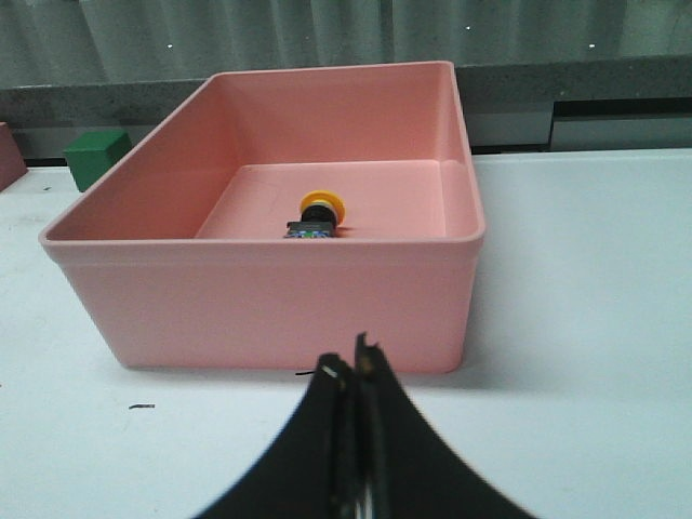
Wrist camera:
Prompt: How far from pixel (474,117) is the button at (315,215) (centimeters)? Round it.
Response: 24 cm

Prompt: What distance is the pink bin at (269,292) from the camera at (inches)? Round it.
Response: 11 in

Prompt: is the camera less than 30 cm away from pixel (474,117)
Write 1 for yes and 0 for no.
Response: 0

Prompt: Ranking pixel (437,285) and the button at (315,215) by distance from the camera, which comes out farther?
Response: the button at (315,215)

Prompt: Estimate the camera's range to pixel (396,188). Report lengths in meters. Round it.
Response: 0.51 m

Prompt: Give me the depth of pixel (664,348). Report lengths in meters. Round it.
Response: 0.32 m

